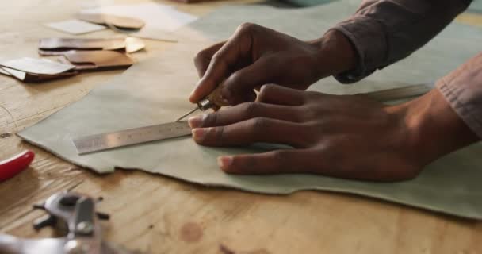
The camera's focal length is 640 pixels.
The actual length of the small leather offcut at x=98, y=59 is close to 3in.
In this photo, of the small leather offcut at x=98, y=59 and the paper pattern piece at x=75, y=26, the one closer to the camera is the small leather offcut.
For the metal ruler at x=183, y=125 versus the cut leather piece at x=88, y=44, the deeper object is the cut leather piece.
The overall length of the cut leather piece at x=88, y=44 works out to 4in.
